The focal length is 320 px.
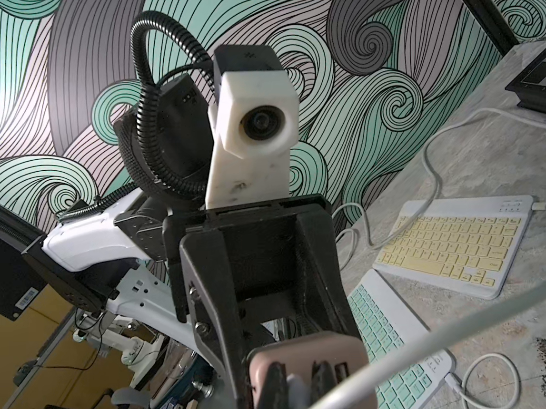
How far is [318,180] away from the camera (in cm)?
78.3

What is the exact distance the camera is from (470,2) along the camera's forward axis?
65.6 cm

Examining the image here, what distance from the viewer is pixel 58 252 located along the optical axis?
420mm

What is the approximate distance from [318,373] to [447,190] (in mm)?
552

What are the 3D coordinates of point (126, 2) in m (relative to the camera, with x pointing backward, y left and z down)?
(-0.647, 0.286, -0.373)

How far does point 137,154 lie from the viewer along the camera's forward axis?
24.9 cm

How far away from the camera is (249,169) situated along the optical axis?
0.181 meters

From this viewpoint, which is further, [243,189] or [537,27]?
[537,27]

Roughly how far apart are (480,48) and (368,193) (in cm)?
39.7

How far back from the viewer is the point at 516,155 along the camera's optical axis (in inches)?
18.43

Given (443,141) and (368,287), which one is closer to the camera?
(368,287)

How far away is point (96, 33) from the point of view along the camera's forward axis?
0.663 meters

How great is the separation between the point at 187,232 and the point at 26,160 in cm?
75.4

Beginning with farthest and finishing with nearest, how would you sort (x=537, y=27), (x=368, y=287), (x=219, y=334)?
(x=537, y=27) → (x=368, y=287) → (x=219, y=334)

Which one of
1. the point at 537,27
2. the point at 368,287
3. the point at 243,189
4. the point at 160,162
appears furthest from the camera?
the point at 537,27

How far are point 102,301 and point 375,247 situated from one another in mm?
470

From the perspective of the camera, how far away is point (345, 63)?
2.281 ft

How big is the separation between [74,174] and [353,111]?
65.0cm

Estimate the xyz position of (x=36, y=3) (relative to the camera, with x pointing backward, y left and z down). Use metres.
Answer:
(-0.642, 0.451, -0.360)

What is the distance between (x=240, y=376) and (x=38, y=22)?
790 millimetres

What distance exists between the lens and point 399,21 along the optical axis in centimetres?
67.0

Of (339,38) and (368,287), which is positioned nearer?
(368,287)

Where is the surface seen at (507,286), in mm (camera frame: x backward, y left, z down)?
(-366, -281, 92)
